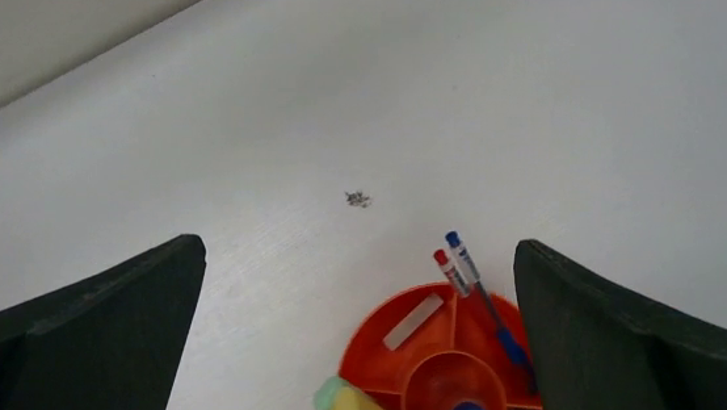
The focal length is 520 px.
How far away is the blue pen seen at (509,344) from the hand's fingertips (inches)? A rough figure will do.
Roughly 9 inches.

